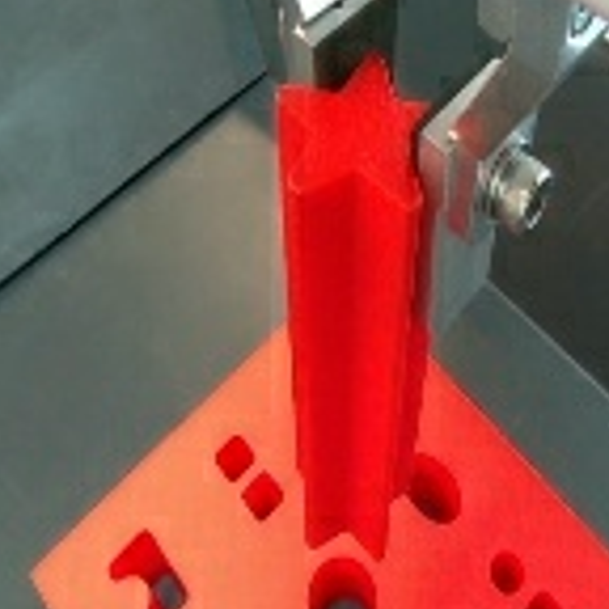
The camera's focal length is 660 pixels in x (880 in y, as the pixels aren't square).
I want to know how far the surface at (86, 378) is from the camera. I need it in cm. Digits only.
46

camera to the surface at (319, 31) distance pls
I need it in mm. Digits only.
126

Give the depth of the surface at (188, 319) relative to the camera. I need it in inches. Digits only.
19

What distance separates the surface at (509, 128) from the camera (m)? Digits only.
0.11

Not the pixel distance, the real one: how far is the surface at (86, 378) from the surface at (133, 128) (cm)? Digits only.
16

